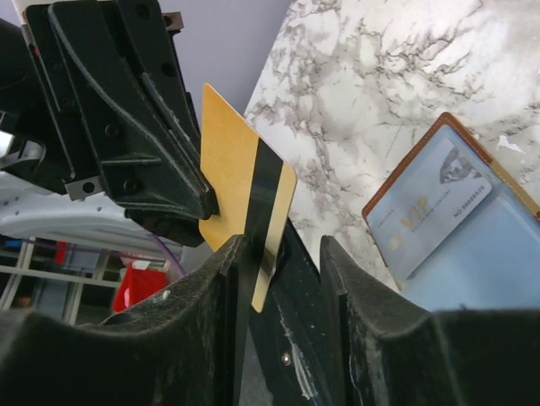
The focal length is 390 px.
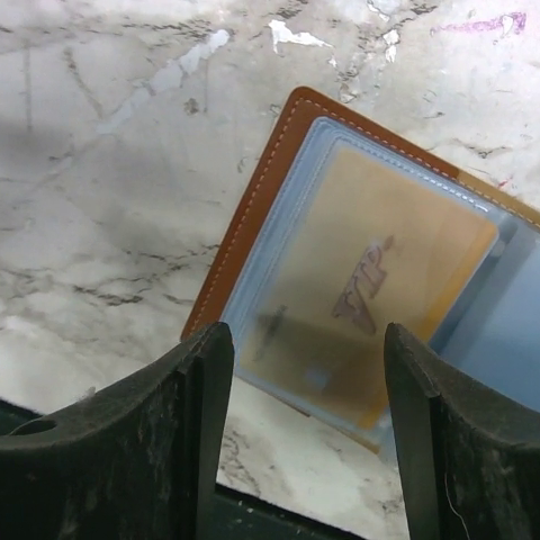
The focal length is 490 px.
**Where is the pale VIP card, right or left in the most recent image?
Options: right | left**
right

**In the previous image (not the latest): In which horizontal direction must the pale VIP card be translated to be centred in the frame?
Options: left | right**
left

